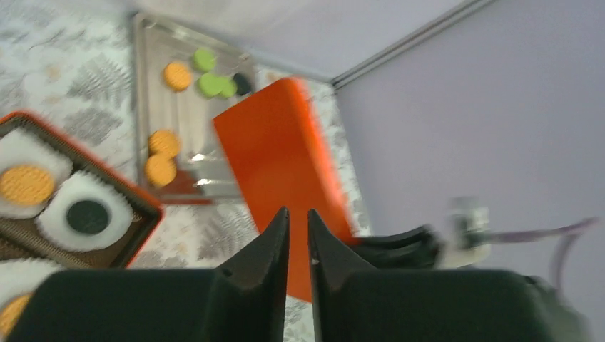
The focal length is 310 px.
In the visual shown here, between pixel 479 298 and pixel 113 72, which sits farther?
pixel 113 72

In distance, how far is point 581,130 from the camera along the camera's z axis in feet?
2.059

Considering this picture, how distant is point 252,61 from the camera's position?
715 millimetres

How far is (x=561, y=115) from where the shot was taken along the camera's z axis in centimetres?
64.7

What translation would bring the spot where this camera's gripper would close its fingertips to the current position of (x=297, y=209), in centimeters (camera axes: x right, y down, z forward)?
(-0.6, 2.5, 23.9)

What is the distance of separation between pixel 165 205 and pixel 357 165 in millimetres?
616

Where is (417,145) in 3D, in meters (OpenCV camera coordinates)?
(0.313, -0.080, 0.850)

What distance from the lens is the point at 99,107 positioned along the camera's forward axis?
44.3cm

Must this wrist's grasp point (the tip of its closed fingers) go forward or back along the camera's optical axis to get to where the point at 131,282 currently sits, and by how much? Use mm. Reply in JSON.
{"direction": "back", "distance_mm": 117}

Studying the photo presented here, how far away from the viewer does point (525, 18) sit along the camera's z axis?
0.680 metres

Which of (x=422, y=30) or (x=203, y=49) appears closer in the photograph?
(x=203, y=49)

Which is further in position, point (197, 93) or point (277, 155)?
point (197, 93)

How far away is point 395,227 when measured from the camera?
899 millimetres

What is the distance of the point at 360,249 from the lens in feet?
1.166

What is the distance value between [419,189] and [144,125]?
691mm

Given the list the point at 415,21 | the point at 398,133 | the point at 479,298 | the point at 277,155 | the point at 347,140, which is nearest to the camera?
the point at 479,298

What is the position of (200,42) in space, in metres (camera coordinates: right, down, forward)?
(-0.210, -0.267, 0.617)

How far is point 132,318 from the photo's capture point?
0.030 m

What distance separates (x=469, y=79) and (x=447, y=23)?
15.6 cm

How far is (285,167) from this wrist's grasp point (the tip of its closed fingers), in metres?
0.236

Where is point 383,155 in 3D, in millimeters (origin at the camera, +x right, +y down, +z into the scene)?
(236, -56, 916)

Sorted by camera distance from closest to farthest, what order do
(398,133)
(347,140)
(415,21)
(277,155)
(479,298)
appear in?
(479,298)
(277,155)
(415,21)
(398,133)
(347,140)

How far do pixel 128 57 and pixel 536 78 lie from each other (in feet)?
2.693

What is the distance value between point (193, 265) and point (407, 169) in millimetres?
628

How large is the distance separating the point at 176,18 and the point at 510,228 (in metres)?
0.845

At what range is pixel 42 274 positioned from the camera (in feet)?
1.112

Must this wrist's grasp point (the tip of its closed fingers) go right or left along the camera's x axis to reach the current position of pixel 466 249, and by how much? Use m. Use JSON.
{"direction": "right", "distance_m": 0.151}
